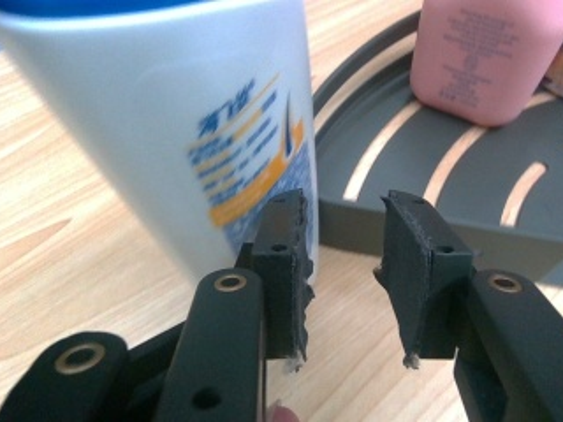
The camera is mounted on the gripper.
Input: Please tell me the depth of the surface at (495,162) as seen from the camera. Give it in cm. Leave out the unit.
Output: 20.6
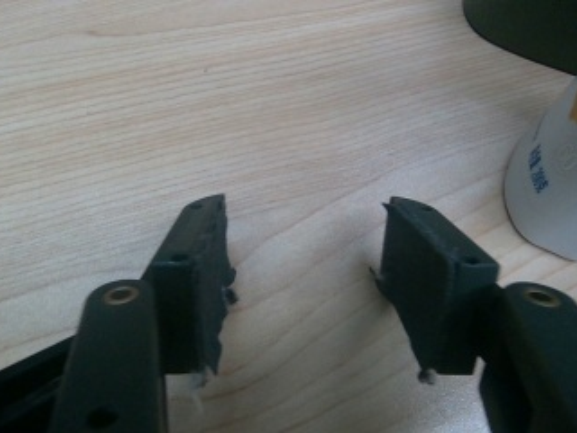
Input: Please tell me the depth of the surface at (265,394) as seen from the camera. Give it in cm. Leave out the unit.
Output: 9.4
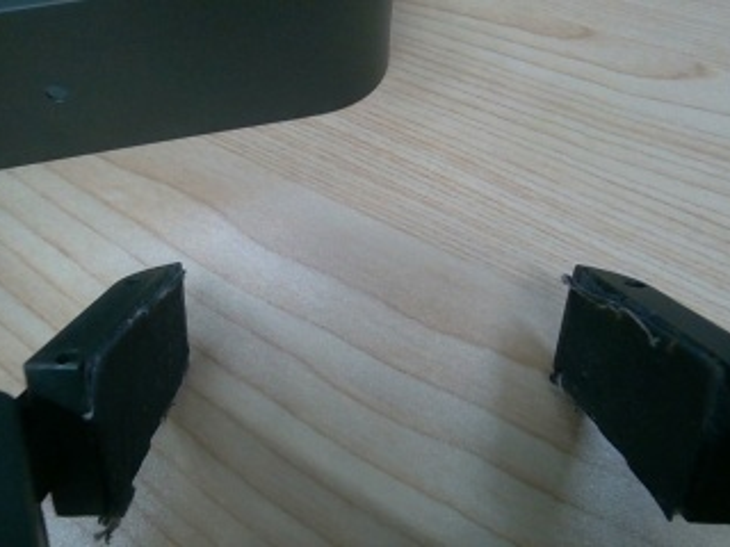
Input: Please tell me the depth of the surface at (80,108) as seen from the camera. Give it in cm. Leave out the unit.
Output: 10.8
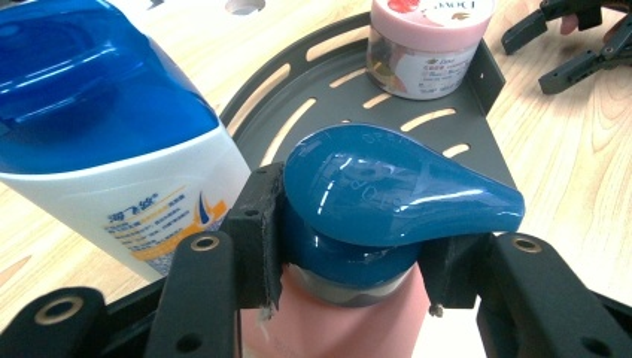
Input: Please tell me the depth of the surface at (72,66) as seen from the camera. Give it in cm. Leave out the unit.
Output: 6.6
